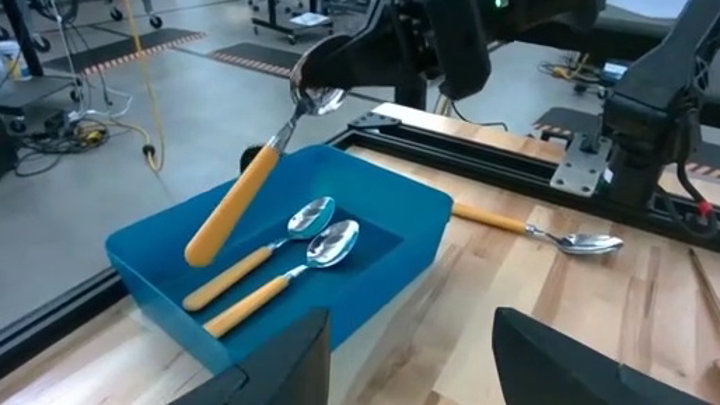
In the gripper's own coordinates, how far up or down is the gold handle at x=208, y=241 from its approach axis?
down 4 centimetres
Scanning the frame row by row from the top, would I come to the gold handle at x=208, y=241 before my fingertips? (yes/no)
yes
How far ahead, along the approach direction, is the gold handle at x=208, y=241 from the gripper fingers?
18 centimetres
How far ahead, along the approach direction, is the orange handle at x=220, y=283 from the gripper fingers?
27 centimetres
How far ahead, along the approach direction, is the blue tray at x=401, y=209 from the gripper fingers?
36 centimetres
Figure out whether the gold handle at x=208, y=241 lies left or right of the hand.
left
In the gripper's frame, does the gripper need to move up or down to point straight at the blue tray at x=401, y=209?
down
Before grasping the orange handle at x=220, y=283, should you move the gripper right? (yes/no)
no
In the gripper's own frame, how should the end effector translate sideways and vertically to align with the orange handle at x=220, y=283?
left 15 centimetres / down 11 centimetres
